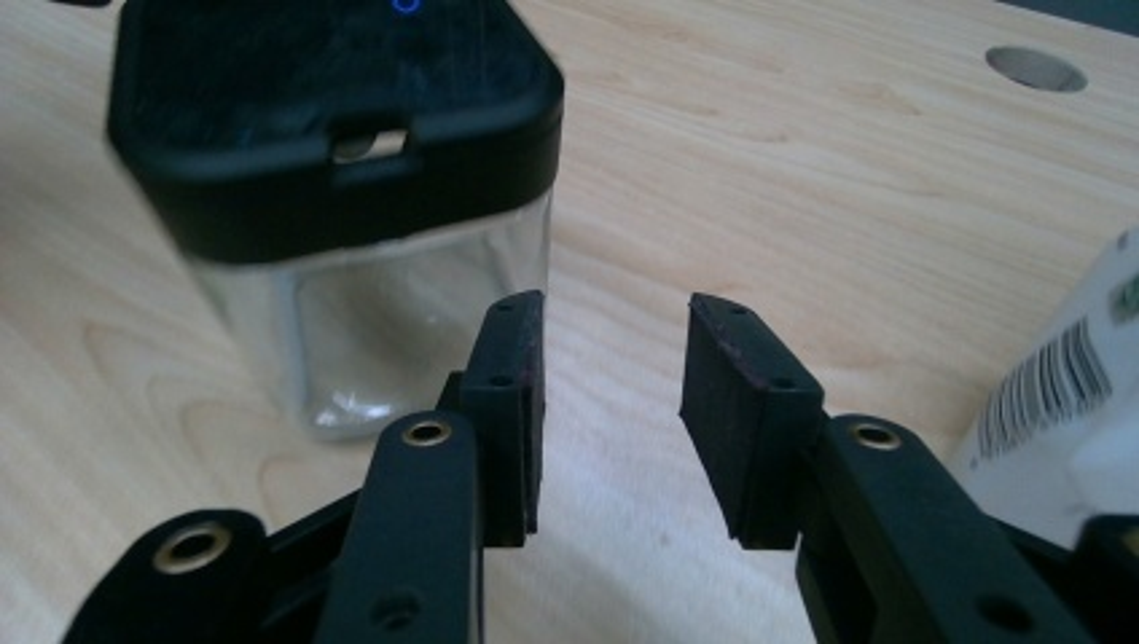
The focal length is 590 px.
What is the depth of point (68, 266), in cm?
18.3
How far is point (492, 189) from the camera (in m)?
0.10
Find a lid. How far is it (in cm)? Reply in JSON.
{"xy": [261, 87], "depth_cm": 9.3}
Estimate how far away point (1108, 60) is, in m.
0.32
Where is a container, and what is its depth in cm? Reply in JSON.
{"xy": [334, 127], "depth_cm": 8.9}
